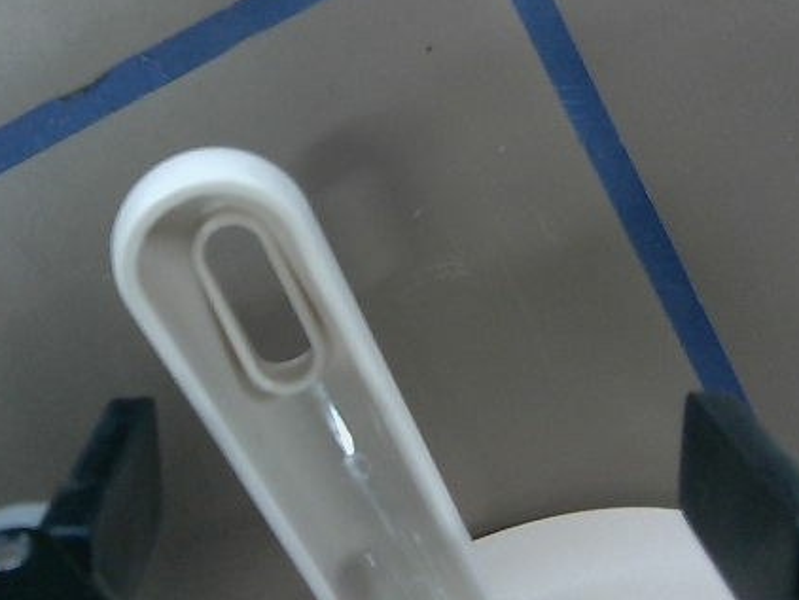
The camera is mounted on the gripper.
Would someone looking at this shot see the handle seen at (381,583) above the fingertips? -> no
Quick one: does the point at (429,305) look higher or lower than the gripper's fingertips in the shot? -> higher
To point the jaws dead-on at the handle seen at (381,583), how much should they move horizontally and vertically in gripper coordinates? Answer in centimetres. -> left by 0.6 centimetres / down by 8.7 centimetres
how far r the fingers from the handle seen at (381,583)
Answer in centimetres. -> 11.2 centimetres
